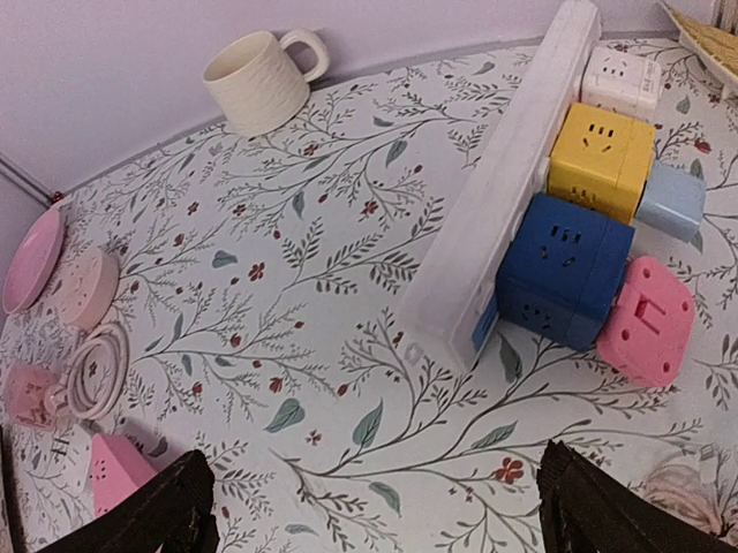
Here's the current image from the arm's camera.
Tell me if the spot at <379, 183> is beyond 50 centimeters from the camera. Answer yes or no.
No.
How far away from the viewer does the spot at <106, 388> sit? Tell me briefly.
It's roughly 32.6 centimeters from the lens.
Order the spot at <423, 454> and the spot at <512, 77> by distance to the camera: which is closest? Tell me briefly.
The spot at <423, 454> is in front.
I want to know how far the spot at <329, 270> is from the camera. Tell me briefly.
It's roughly 29.6 centimeters from the lens.
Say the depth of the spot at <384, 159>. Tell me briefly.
Maybe 32.8 centimeters.
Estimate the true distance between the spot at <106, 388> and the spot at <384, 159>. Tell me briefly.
Just about 35.3 centimeters.
